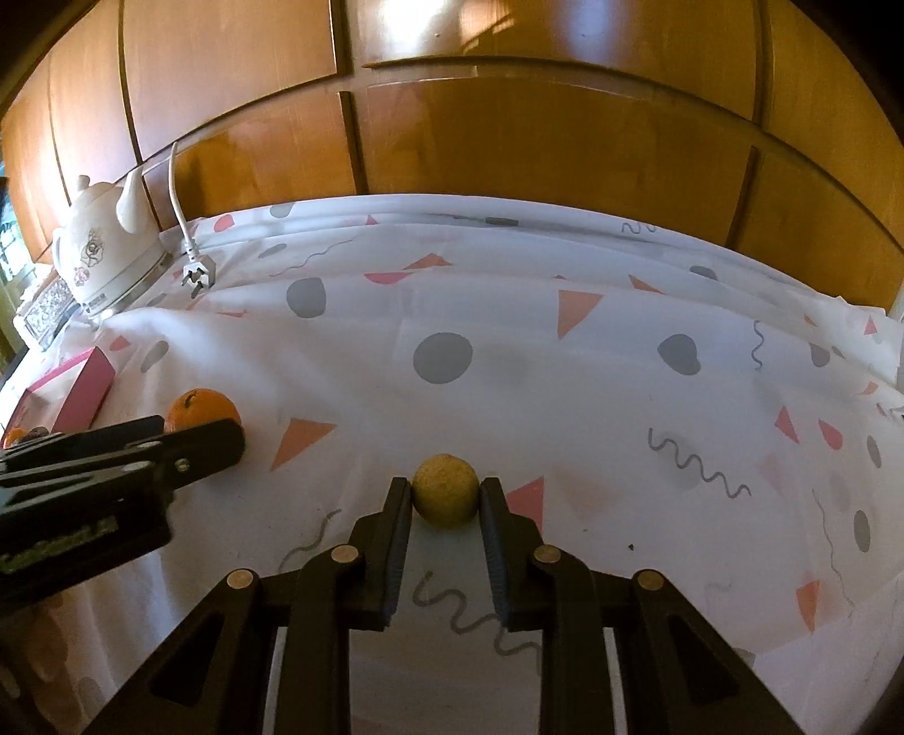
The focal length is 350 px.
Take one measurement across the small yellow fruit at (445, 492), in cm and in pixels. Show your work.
Real span ≈ 2.7 cm
Edges: (445, 453), (445, 530)
Apparent span = 530 - 453 = 77 px
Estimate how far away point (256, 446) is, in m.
0.145
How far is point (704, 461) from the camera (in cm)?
12.9
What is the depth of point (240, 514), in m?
0.123
